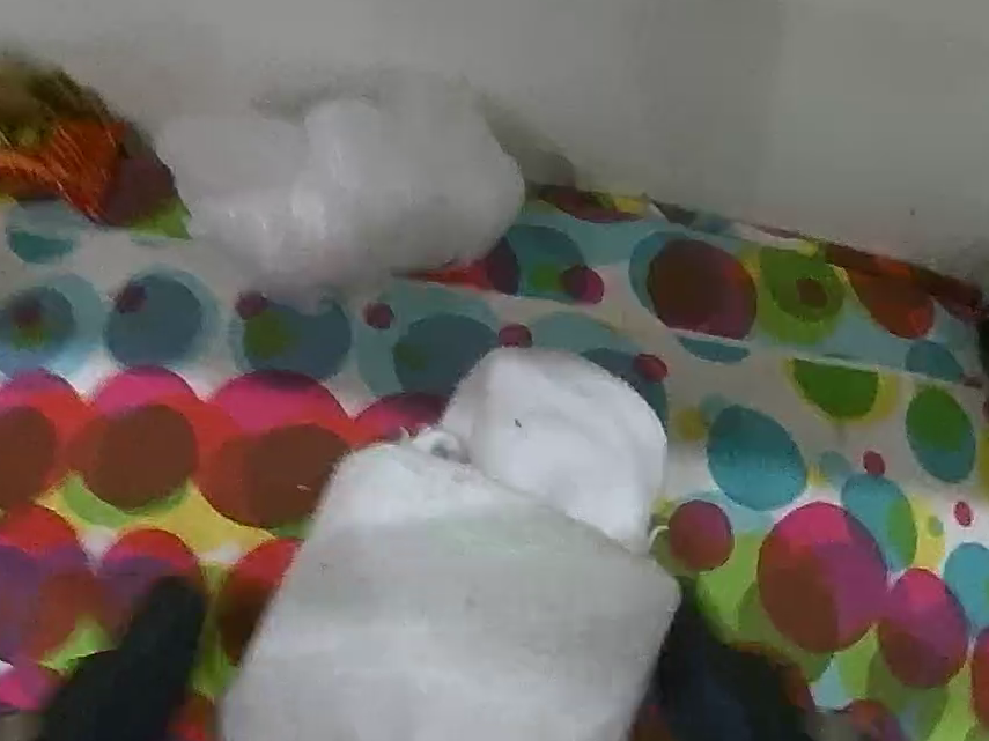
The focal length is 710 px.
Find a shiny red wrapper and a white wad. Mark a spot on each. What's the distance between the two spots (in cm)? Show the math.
Shiny red wrapper: pixel (22, 147), depth ≈ 16.6 cm
White wad: pixel (358, 182), depth ≈ 13.4 cm
Gap in the image plane ≈ 10.2 cm
Depth gap = 16.6 - 13.4 = 3.2 cm
Straight-line distance = sqrt(gap in the image plane^2 + depth gap^2) = sqrt(10.2^2 + 3.2^2) = 10.7 cm
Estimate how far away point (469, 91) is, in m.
0.156
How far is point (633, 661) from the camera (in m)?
0.086
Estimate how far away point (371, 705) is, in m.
0.080
